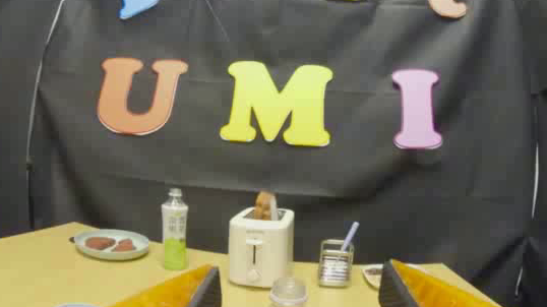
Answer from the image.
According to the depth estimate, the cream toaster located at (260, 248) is sixty-three centimetres from the camera.
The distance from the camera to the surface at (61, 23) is one hundred three centimetres.
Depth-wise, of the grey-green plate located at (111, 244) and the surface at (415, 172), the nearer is the grey-green plate located at (111, 244).
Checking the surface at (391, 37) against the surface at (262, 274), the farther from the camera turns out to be the surface at (391, 37).
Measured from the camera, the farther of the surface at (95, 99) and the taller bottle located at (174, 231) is the surface at (95, 99).
